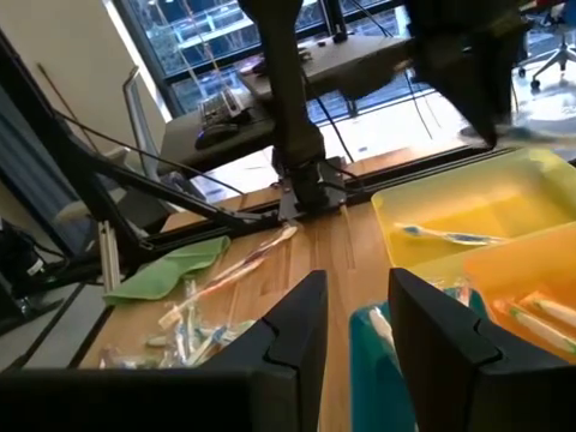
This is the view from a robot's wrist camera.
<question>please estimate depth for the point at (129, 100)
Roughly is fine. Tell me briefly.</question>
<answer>Close to 53 in.</answer>
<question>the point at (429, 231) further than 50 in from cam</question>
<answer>No.</answer>
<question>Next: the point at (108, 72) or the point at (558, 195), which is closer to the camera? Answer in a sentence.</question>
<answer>The point at (558, 195) is nearer the lens.</answer>
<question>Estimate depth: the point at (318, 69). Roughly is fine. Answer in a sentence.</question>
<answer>I'd estimate 44 in.</answer>
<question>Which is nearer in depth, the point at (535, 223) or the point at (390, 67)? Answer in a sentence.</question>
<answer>That's the point at (390, 67).</answer>
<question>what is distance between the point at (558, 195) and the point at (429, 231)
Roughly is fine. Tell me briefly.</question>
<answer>roughly 7 in</answer>
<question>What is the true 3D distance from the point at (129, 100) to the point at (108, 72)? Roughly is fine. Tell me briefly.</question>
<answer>Just about 93 in.</answer>
